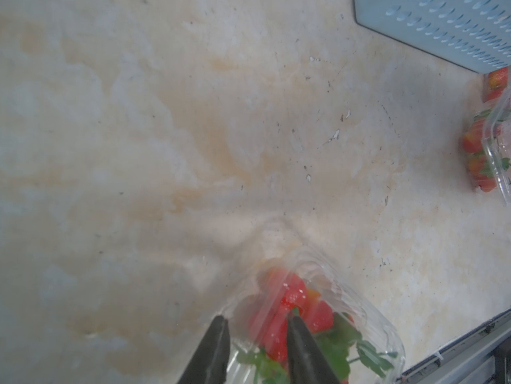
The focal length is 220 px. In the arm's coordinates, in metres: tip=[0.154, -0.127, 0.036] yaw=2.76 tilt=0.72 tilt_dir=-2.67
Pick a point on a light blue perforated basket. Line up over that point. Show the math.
Light blue perforated basket: at (488, 29)
Spot straight below the gripper: (226, 300)
Gap right in the image ≈ 0.224 m
Gap up in the image ≈ 0.190 m
Image right, in the arm's axes = (cos(yaw), sin(yaw)) = (cos(2.76), sin(2.76)) = (-0.928, 0.372)
Image up, in the arm's axes = (-sin(yaw), cos(yaw)) = (-0.372, -0.928)
Move = gap right * image right + gap up * image up = 0.224 * (-0.928, 0.372) + 0.190 * (-0.372, -0.928) = (-0.279, -0.093) m
Target = tip + move = (0.154, -0.127) + (-0.279, -0.093) = (-0.125, -0.220) m
Length of the move = sqrt((-0.279)^2 + (-0.093)^2) = 0.294 m
Lined up to begin with (within 0.02 m)? 0.294 >= 0.02, so no
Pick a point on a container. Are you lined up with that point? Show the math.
Container: at (499, 144)
Spot straight below the gripper: (226, 300)
Gap right in the image ≈ 0.318 m
Gap up in the image ≈ 0.112 m
Image right, in the arm's axes = (cos(yaw), sin(yaw)) = (cos(2.76), sin(2.76)) = (-0.928, 0.372)
Image up, in the arm's axes = (-sin(yaw), cos(yaw)) = (-0.372, -0.928)
Move = gap right * image right + gap up * image up = 0.318 * (-0.928, 0.372) + 0.112 * (-0.372, -0.928) = (-0.337, 0.014) m
Target = tip + move = (0.154, -0.127) + (-0.337, 0.014) = (-0.183, -0.113) m
Length of the move = sqrt((-0.337)^2 + 0.014^2) = 0.337 m
Lined up (within 0.02 m)? 0.337 >= 0.02, so no
